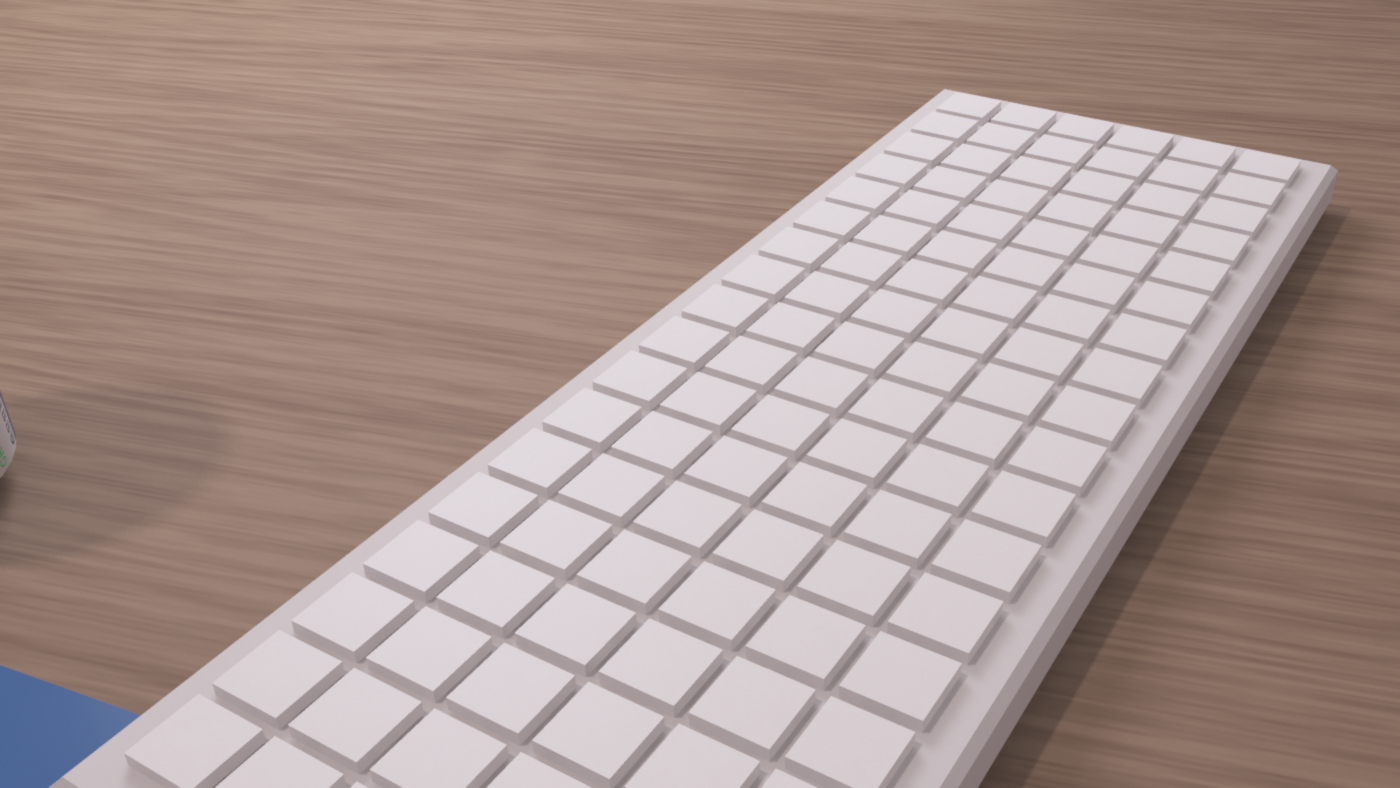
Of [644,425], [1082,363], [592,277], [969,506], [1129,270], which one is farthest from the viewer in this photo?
[592,277]

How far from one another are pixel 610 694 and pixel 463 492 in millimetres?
68

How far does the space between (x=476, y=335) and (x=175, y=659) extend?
0.13m

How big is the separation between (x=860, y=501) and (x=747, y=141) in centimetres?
22.6

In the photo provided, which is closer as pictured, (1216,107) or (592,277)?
(592,277)

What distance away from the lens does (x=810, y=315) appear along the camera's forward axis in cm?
35.4

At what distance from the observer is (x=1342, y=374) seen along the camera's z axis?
1.183 ft

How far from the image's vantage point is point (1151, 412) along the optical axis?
320mm

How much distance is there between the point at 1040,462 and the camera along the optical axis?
30.0cm

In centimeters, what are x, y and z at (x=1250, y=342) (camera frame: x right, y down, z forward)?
(14.5, -1.4, 37.4)

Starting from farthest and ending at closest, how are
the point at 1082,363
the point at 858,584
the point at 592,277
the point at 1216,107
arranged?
the point at 1216,107 > the point at 592,277 > the point at 1082,363 > the point at 858,584

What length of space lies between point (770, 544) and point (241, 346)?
7.03 inches

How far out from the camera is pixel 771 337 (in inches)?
13.60

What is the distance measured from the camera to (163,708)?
0.25 m

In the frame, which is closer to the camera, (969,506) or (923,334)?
(969,506)

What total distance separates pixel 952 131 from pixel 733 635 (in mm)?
239

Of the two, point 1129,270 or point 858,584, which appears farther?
point 1129,270

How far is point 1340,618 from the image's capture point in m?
0.29

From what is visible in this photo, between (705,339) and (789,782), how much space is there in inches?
5.48

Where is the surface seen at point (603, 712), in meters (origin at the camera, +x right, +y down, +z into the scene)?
(-0.017, 0.055, 0.243)

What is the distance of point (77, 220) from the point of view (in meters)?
0.45

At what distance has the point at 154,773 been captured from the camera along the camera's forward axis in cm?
23.5

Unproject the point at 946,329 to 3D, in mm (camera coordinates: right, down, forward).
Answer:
(60, -16, 347)
